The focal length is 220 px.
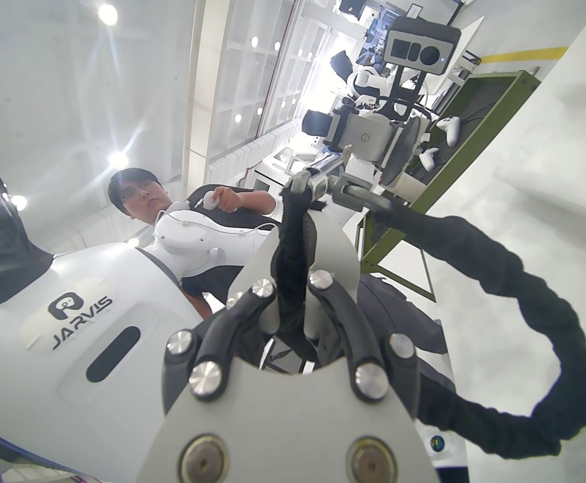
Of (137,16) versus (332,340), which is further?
(137,16)

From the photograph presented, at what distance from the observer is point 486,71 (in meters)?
2.37

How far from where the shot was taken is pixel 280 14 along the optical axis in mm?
4788

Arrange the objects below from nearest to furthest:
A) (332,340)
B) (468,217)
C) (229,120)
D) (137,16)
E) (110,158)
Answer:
(332,340)
(468,217)
(137,16)
(110,158)
(229,120)

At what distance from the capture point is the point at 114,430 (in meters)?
0.22

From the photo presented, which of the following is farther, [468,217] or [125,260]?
[468,217]

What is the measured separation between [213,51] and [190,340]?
4852 millimetres

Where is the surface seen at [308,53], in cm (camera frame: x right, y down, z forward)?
(41.4, -486.8, 573.0)

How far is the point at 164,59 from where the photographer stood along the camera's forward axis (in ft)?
10.85

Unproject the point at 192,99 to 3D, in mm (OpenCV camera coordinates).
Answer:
(-1872, -2498, 3969)

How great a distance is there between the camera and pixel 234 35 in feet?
13.04

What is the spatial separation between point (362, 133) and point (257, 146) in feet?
20.61

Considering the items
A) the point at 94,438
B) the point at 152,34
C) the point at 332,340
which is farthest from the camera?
the point at 152,34

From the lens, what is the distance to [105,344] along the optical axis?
245 mm

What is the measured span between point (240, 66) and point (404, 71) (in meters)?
5.59

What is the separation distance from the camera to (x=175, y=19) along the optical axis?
3.12 m

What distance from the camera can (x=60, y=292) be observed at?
25.0cm

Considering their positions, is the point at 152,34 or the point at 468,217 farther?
the point at 152,34

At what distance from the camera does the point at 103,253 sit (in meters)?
0.33

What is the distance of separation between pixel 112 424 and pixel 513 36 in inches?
158.42

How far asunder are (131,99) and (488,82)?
14.333 ft

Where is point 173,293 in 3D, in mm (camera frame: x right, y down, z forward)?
(-188, 95, 339)

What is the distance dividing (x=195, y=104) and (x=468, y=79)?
4.53 metres
